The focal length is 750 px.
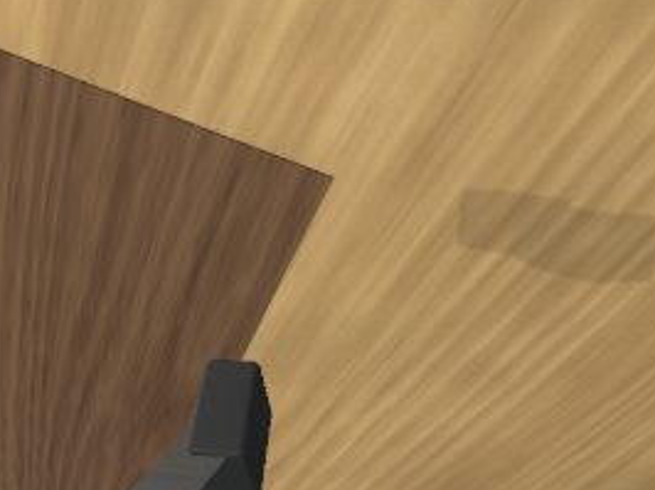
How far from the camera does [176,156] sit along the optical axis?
171mm

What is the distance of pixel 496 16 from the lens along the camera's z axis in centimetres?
13.8

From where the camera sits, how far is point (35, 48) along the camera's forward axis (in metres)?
0.156

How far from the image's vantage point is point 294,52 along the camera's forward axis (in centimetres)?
15.0

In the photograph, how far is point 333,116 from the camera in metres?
0.159

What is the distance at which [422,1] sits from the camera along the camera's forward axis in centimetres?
13.8

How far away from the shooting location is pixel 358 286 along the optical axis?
0.195 metres
